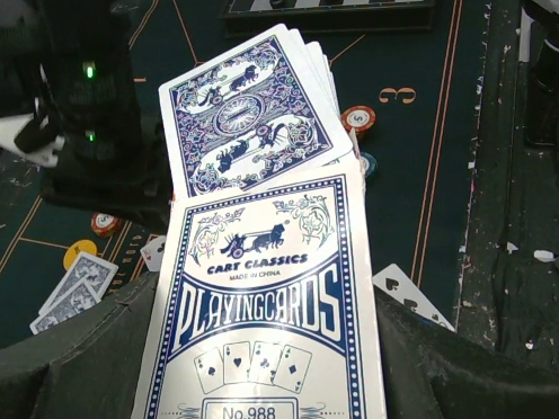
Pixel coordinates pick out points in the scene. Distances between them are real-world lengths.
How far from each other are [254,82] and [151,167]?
203mm

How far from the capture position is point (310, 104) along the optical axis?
0.512ft

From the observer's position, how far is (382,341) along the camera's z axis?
0.336 feet

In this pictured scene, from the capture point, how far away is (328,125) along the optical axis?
5.78 inches

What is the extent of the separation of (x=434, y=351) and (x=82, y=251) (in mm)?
551

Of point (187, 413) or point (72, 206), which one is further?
point (72, 206)

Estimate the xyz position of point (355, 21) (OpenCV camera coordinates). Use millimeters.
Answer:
(107, -265, 640)

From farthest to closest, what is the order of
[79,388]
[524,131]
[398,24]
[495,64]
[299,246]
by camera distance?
[398,24] → [495,64] → [524,131] → [299,246] → [79,388]

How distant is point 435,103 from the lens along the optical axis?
55.4 cm

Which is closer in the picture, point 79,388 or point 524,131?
point 79,388

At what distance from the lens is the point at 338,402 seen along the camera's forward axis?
0.099 metres

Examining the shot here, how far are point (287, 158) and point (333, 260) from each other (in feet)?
0.138

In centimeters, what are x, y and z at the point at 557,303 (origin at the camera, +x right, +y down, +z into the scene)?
(25.2, 8.6, 40.4)

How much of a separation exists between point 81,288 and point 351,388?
19.72 inches

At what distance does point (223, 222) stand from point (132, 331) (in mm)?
43

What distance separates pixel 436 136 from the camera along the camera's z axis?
0.527m

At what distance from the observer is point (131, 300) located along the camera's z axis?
0.115m

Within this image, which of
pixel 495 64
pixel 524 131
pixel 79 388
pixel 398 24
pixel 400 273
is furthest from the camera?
pixel 398 24

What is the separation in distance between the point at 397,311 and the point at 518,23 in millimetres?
627

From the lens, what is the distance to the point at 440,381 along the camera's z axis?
0.069 metres

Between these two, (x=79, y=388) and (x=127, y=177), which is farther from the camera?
(x=127, y=177)

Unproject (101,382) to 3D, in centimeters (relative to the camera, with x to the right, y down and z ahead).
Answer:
(-3.9, 3.7, 9.2)

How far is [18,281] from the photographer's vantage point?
557 mm
